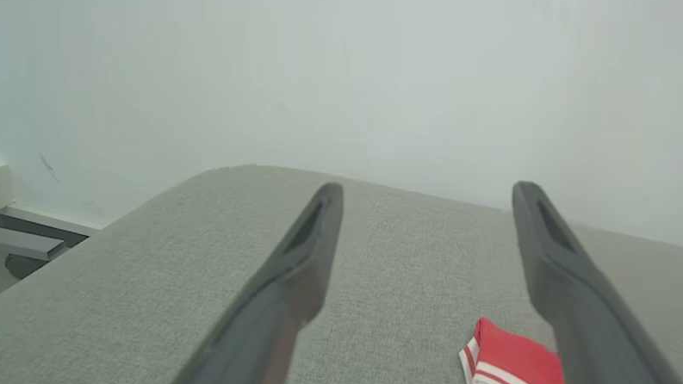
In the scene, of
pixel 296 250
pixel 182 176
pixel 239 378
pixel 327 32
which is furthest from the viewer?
pixel 182 176

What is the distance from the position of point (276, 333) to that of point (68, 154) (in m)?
0.941

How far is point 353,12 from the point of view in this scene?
63.2 centimetres

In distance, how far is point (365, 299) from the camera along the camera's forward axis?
13.35 inches

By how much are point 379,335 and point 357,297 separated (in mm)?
41

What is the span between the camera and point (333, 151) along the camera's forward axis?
72.4 cm

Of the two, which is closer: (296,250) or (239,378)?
(239,378)

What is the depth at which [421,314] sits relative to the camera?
324 millimetres

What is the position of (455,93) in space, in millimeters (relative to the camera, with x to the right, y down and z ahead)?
(176, -154, 632)

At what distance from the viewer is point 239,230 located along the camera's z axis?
434mm

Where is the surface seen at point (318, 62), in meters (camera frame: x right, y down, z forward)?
(-0.034, -0.204, 0.675)

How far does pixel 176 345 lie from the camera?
30.6 centimetres

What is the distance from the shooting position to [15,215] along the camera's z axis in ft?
3.135

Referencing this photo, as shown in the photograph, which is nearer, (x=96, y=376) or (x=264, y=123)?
(x=96, y=376)

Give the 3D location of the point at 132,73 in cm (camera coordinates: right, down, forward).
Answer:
(-34.6, -20.0, 77.2)

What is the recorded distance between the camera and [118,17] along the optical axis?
74.1 cm

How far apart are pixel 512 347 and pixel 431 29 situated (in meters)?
0.484

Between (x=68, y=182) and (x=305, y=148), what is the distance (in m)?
0.494

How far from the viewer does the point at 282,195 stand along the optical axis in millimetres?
514

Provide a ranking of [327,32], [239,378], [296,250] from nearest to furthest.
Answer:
[239,378] → [296,250] → [327,32]

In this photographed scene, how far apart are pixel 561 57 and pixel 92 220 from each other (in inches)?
36.34

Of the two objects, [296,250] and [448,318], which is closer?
[296,250]

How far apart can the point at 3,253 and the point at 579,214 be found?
3.460 ft
